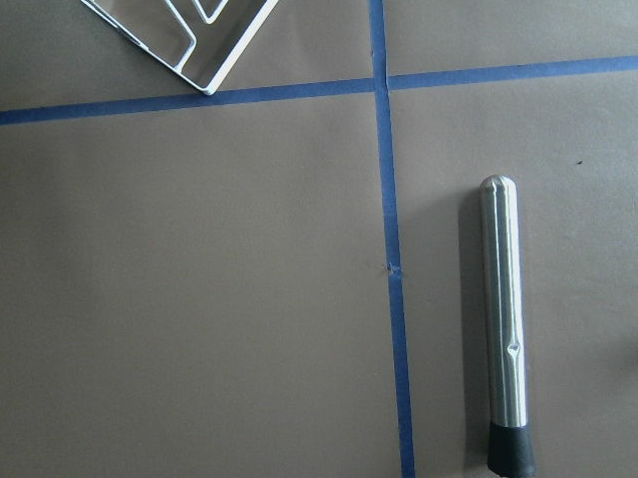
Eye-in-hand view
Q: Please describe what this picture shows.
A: The picture shows a greyish-brown surface marked with crossing blue lines, on which a silver metal rod with a black end lies at the right, while part of a white frame-like object is visible at the top left.
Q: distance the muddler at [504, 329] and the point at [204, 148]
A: Roughly 0.247 m.
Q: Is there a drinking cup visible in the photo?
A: No, there is no drinking cup visible in the photo.
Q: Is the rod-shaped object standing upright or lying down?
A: The rod-shaped object is lying down on its side.
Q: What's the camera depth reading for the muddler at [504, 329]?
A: Roughly 0.322 m.
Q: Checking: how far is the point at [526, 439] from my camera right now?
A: Roughly 0.323 m.
